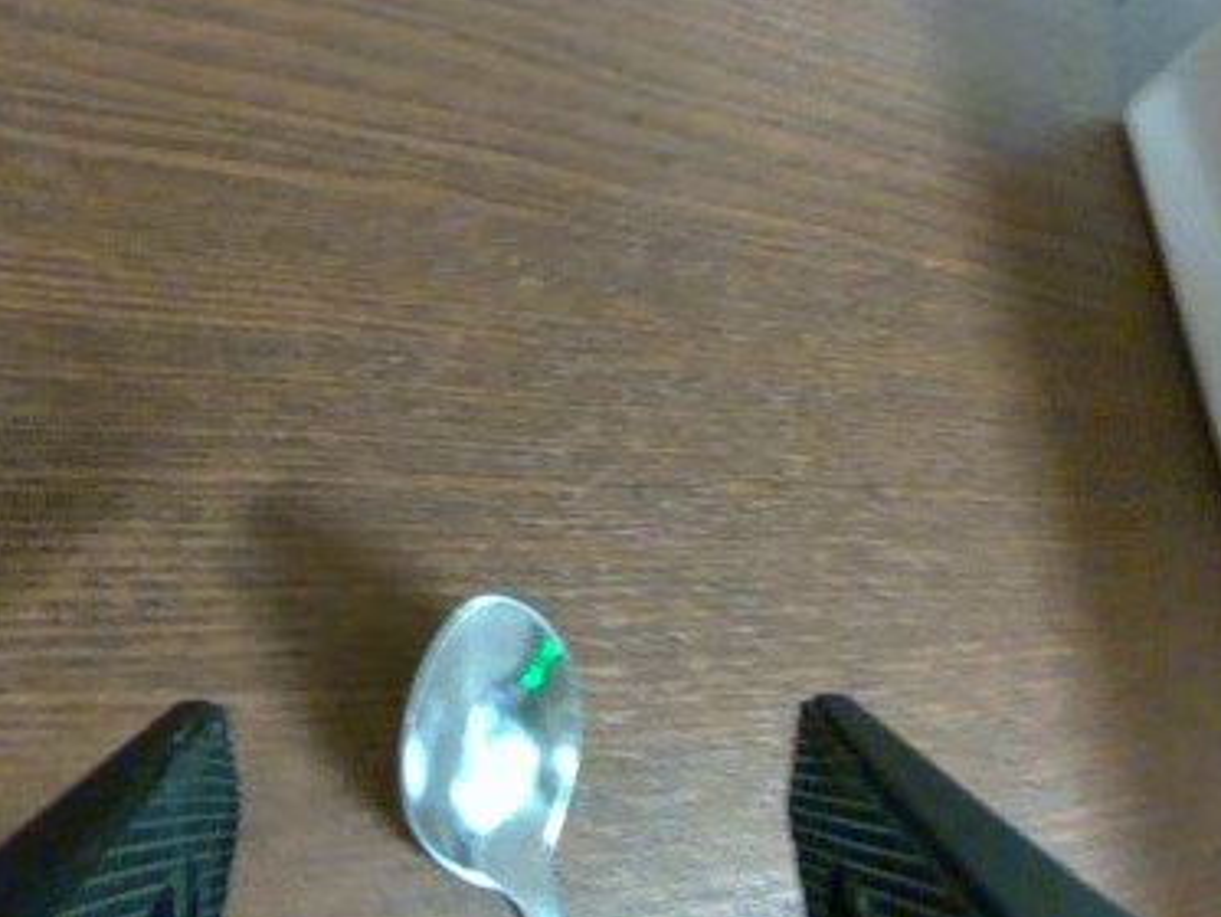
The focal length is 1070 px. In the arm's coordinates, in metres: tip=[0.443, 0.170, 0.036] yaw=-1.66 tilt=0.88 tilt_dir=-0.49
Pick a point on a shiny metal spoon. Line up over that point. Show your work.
Shiny metal spoon: at (492, 725)
Where the gripper would land: (348, 751)
Gap right in the picture: about 0.015 m
Gap up in the picture: about 0.003 m
Picture right, in the arm's axes = (cos(yaw), sin(yaw)) = (cos(-1.66), sin(-1.66)) = (-0.089, -0.996)
Picture up, in the arm's axes = (-sin(yaw), cos(yaw)) = (0.996, -0.089)
Move = gap right * picture right + gap up * picture up = 0.015 * (-0.089, -0.996) + 0.003 * (0.996, -0.089) = (0.002, -0.015) m
Goal = tip + move = (0.443, 0.170) + (0.002, -0.015) = (0.445, 0.155) m
Length of the move = sqrt(0.002^2 + (-0.015)^2) = 0.015 m
Already lined up (within 0.02 m)? 0.015 < 0.02, so yes
